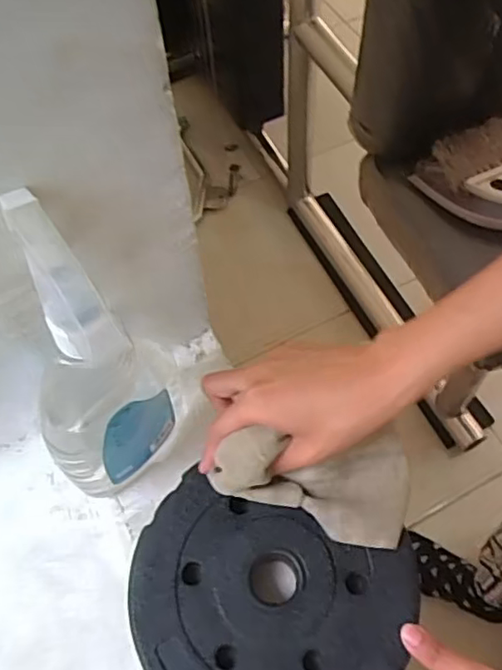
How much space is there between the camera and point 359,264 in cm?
121.2

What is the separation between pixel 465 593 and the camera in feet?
2.88

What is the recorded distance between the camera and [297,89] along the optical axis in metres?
1.05

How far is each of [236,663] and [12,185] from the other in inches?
11.40

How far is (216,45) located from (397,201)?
79.7 cm

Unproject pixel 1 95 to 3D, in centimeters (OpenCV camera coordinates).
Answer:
(-10.1, -9.7, 24.9)

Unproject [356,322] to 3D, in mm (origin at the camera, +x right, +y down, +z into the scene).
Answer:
(202, -25, 1155)

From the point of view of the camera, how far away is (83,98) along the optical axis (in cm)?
27.1

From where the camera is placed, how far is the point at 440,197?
0.60 meters

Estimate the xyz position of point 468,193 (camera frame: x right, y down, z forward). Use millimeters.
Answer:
(215, -140, 593)

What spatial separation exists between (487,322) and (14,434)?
33.7 cm

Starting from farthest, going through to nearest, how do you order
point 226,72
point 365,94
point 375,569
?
point 226,72
point 365,94
point 375,569

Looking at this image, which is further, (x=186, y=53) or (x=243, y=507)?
(x=186, y=53)

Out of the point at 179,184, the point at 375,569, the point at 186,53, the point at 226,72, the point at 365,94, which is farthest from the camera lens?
the point at 186,53

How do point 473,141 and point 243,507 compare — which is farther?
point 473,141

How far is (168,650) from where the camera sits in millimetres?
365

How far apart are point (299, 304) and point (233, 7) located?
23.57 inches

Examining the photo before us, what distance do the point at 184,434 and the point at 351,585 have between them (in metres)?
0.16

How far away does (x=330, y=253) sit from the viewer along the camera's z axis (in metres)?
1.24

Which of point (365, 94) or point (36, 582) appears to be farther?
point (365, 94)

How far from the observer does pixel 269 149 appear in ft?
4.36

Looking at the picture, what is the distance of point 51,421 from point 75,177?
0.510 ft

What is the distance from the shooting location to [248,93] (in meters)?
1.36
